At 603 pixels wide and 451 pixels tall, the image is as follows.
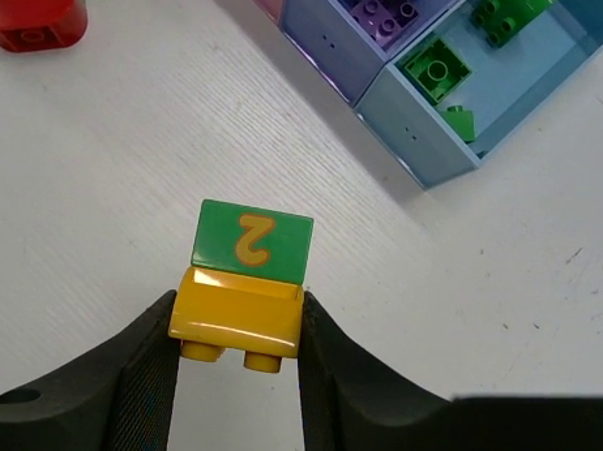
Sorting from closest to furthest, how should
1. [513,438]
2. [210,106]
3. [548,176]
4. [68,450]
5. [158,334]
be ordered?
1. [513,438]
2. [68,450]
3. [158,334]
4. [210,106]
5. [548,176]

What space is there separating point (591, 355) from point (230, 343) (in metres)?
0.33

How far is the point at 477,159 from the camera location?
0.28m

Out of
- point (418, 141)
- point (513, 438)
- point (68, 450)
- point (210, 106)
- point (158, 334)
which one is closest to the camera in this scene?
point (513, 438)

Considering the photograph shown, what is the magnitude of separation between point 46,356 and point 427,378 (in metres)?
0.25

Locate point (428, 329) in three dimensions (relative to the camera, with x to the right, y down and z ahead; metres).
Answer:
(0.084, 0.069, 0.343)

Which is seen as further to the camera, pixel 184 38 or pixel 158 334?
pixel 184 38

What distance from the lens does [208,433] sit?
1.035 feet

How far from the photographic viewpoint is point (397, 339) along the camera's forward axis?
0.34 meters

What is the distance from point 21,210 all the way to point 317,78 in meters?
0.21

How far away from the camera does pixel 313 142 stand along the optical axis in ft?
1.13

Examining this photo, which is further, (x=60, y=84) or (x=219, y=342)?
(x=60, y=84)

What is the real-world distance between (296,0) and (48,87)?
0.17 m

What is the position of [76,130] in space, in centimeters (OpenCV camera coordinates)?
(-14.6, -6.2, 32.3)

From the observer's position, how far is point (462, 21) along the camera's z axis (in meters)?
0.36

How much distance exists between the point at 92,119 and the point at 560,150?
32.0 cm

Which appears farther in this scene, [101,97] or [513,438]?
[101,97]

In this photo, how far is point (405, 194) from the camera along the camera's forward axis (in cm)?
35.1

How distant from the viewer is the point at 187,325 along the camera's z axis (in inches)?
4.70

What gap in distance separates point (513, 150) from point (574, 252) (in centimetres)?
8.2

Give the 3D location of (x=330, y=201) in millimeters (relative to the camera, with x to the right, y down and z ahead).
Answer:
(19, -16, 343)

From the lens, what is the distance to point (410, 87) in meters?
0.28

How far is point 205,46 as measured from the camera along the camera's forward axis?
342mm
